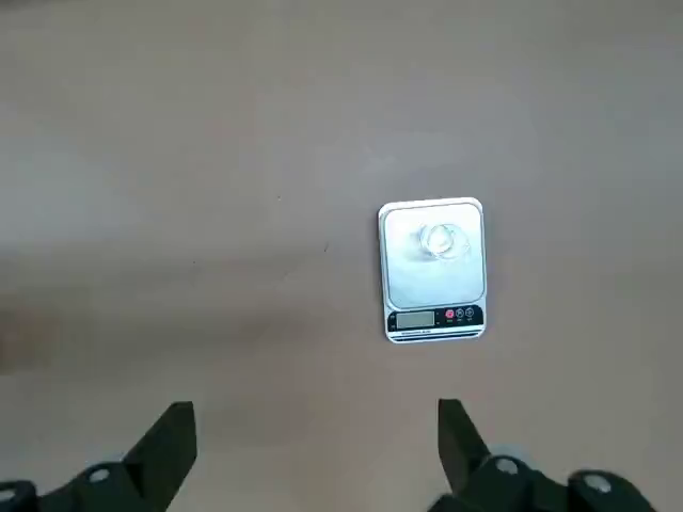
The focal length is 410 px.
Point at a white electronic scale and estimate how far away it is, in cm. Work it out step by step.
Location: (431, 270)
Opposite edges: (429, 199), (438, 341)
Apparent size = √((438 - 429)² + (341 - 199)²) = 142 px
Real size ≈ 20.6 cm
Depth = focal length × real size / apparent size = 410 × 20.6 / 142 = 59.5 cm
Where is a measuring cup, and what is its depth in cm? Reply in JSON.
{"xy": [438, 239], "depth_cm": 56.7}
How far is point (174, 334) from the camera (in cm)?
61.1
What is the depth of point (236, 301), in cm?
60.8
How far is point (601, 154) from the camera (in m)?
0.593
